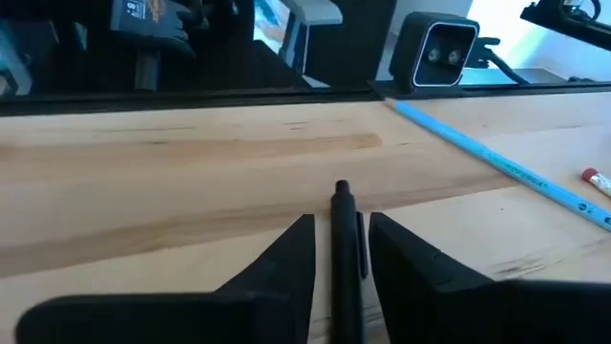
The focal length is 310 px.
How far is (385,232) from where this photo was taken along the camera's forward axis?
0.086 m

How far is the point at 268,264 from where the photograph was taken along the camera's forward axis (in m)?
0.069

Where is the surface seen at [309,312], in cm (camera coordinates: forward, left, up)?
(8.5, 0.0, -3.8)

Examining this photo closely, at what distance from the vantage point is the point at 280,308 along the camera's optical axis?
50 millimetres

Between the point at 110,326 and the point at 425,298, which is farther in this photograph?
the point at 425,298

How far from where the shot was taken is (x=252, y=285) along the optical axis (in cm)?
6.1

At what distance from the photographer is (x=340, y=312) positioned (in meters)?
0.090

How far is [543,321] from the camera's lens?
0.118ft

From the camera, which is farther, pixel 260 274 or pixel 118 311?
pixel 260 274

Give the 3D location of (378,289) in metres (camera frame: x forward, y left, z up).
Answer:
(0.092, -0.020, -0.034)

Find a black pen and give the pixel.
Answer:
(344,258)

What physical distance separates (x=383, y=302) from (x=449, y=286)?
0.033 meters

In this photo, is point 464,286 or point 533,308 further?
point 464,286

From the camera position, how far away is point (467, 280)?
0.198 feet

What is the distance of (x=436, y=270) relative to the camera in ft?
0.212

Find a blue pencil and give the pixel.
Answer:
[496,158]
